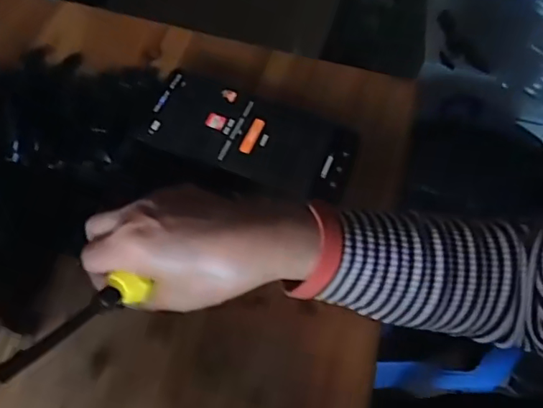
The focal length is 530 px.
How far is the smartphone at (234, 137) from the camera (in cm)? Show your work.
Edges: (154, 106), (350, 172)
Real size parallel to the image plane: about 16.0 cm
Apparent size = sqrt((350 - 154)^2 + (172 - 106)^2) = 207 px
Depth = focal length * real size / apparent size = 530 * 16.0 / 207 = 41.0 cm
